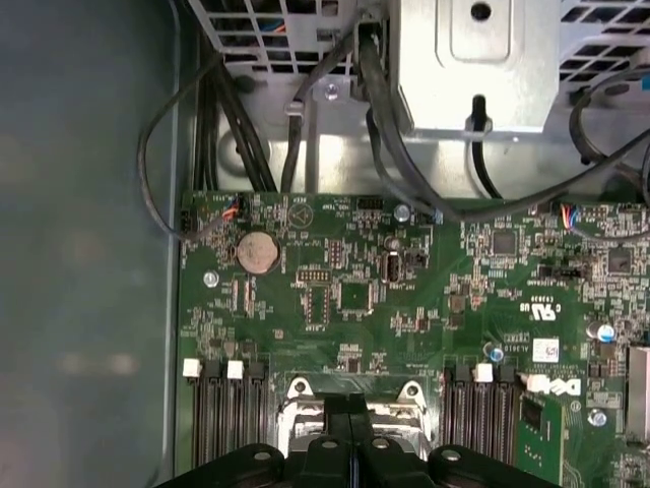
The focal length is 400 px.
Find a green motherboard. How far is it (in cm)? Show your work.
Pixel: (513, 317)
Endpoints: (178, 330), (630, 348)
Apparent span = sqrt((630 - 178)^2 + (348 - 330)^2) = 452 px
Actual span: about 22.6 cm
Distance from the camera = focal length * actual span / apparent span = 400 * 22.6 / 452 = 20.0 cm
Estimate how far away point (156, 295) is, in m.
0.184
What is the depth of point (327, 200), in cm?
20.3
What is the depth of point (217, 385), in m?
0.193
